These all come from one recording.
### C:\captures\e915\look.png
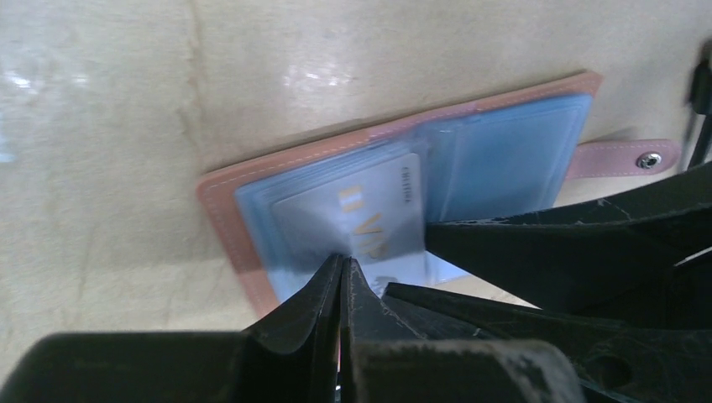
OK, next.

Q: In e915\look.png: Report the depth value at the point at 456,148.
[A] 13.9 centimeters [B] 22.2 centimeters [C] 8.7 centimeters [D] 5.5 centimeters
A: [A]
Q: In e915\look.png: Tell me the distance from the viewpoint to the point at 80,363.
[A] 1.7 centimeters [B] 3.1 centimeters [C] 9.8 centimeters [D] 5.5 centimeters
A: [B]
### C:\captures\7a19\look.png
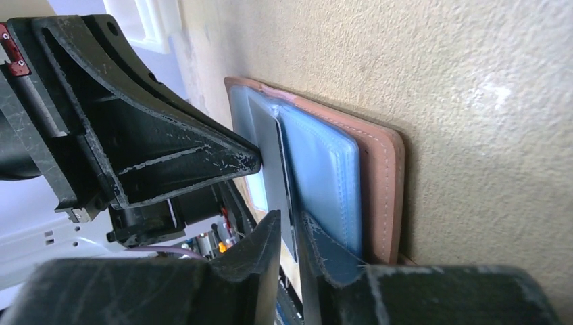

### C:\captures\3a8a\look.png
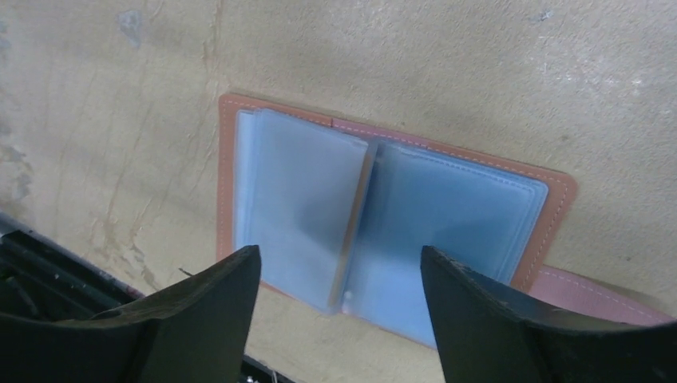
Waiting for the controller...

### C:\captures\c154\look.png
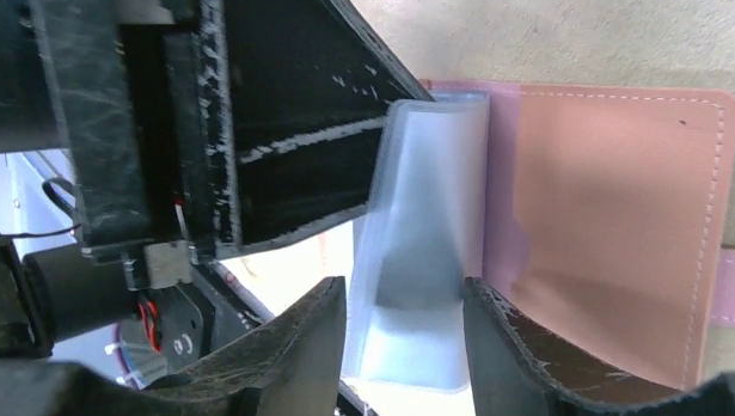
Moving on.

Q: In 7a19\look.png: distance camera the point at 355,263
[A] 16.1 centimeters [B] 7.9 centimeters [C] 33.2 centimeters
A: [B]
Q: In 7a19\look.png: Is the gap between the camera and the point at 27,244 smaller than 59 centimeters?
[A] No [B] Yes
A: [B]
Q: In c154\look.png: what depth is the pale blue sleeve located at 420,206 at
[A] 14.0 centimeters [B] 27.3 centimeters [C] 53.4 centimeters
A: [A]
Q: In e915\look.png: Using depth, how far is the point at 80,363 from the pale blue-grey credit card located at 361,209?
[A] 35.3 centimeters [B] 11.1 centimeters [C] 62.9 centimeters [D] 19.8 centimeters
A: [B]
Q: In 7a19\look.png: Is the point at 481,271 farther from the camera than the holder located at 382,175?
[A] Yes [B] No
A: [B]
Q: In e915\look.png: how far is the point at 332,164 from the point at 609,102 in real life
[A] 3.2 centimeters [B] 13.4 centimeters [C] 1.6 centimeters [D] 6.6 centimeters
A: [B]
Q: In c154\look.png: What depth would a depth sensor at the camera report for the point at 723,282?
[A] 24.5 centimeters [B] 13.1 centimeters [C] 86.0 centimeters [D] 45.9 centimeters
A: [B]
